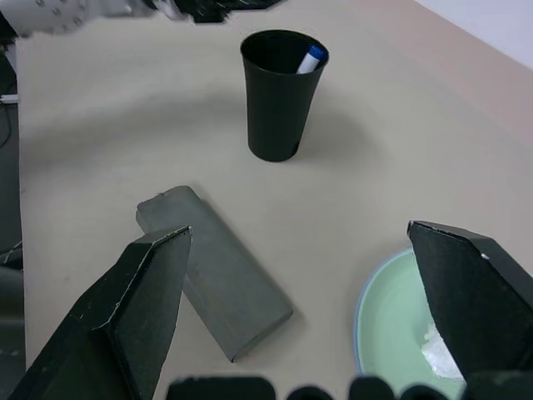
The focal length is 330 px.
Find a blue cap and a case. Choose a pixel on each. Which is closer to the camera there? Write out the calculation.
Blue cap: pixel (315, 52), depth: about 30.9 cm
Case: pixel (211, 283), depth: about 25.2 cm
Compare the depths: 25.2 < 30.9
Closer: case
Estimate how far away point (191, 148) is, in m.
0.368
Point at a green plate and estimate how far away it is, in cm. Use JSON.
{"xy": [388, 321], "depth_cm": 25.7}
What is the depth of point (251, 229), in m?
0.310
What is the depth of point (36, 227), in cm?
29.6
